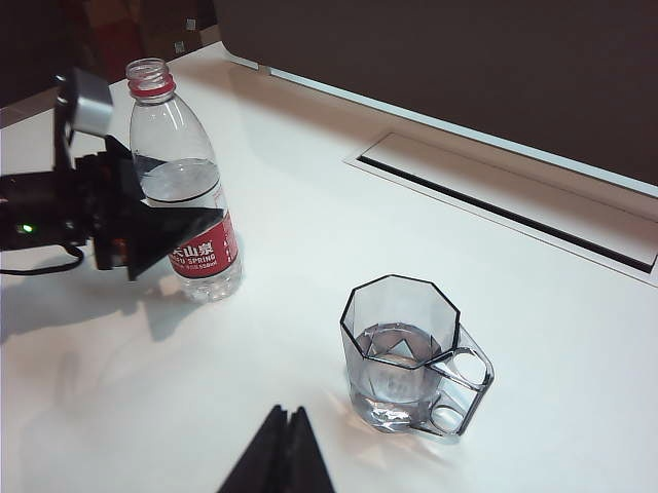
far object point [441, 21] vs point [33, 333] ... point [441, 21]
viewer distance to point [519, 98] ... 60 centimeters
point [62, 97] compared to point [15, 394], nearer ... point [62, 97]
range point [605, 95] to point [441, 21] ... 22 centimeters
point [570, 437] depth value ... 36 centimeters
